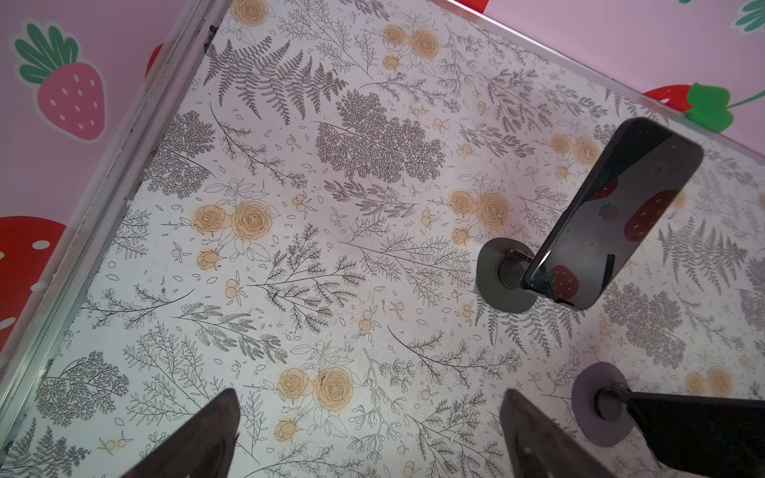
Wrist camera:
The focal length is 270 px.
[request] A hand reaching in from which edge of the photo is more likely to knock the phone, left or right?
[reply] right
[request] For 'the gripper does not have the phone on its ___ side' to be inaccurate in the camera view, which word goes in the blank, right or left?
[reply] right
